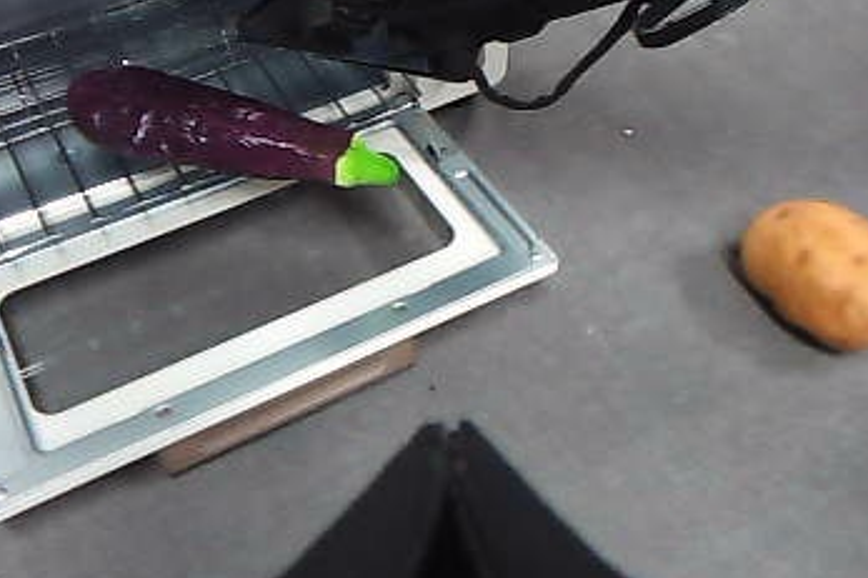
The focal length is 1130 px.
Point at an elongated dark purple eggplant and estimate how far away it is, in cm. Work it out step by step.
Pixel: (136, 111)
Opposite edges: (67, 97), (396, 163)
Apparent size = √((396 - 67)² + (163 - 97)²) = 336 px
True size ≈ 17.2 cm
Distance = focal length · true size / apparent size = 1130 · 17.2 / 336 = 57.8 cm
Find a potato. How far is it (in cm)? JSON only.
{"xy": [814, 256], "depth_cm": 56.0}
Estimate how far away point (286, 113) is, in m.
0.579
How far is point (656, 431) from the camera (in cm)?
55.5
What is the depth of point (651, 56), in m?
0.753
